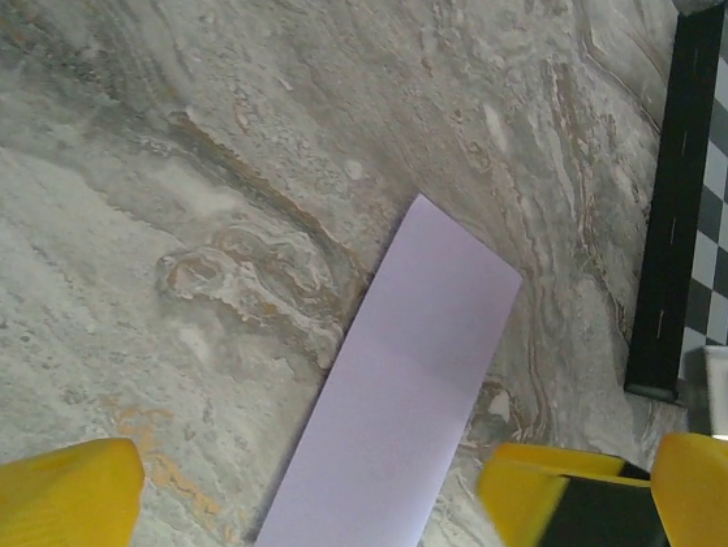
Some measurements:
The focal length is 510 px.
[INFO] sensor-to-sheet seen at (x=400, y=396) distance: 11.1 inches
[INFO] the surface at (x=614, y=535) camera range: 6.3 inches
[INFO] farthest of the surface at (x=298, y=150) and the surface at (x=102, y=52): The surface at (x=298, y=150)
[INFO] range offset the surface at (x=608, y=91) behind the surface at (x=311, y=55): 5.7 inches
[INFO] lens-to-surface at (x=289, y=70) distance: 9.7 inches
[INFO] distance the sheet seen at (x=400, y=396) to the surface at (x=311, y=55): 7.2 inches
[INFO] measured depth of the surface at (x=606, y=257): 15.5 inches
